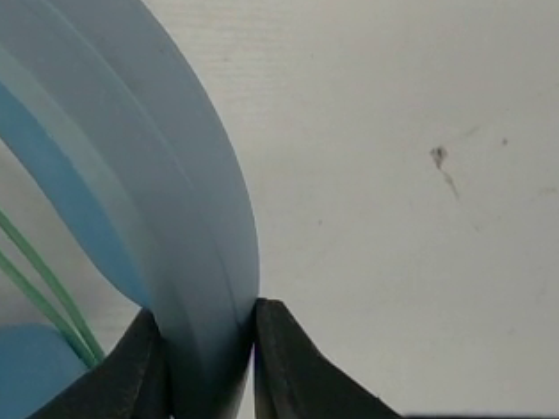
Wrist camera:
Tell me the distance between the camera and the point at (481, 113). 311 millimetres.
Tell me the distance between the camera and the point at (16, 273). 263 millimetres.
Tell me the distance between the camera and the point at (527, 16). 308 millimetres.
